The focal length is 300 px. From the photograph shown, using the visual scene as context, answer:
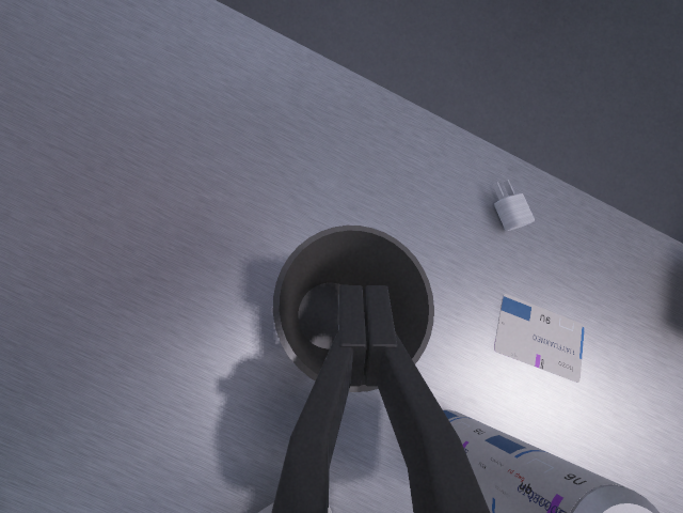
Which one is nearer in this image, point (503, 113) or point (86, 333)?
point (86, 333)

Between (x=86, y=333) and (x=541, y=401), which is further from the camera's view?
(x=541, y=401)

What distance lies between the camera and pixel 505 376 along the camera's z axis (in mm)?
257

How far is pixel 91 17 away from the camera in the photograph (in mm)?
274

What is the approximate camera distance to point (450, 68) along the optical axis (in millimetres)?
1440

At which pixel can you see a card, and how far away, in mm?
[540,338], 271 mm

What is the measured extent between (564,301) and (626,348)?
74 mm

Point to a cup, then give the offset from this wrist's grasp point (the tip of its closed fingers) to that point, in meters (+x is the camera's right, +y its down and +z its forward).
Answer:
(348, 266), offset (-0.004, -0.014, 0.085)

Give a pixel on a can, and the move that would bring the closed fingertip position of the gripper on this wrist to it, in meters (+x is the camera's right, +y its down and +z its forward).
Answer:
(537, 477), offset (0.079, 0.077, 0.008)

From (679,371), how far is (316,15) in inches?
66.57

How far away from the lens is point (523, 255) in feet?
0.955

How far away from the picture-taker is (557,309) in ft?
0.927

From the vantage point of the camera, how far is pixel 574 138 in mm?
1469

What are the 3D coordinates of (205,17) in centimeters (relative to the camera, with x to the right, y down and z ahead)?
(-13.4, -23.6, 29.6)

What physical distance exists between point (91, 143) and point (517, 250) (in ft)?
1.274

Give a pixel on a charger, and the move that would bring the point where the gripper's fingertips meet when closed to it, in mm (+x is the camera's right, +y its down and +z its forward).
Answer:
[512,207], offset (152, -67, 154)

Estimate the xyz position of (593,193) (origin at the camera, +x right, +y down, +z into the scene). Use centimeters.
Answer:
(118.1, -29.2, 140.0)

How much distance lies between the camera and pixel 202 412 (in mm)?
211

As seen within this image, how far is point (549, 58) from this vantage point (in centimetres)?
158.4

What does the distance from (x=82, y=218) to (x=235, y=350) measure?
0.508ft
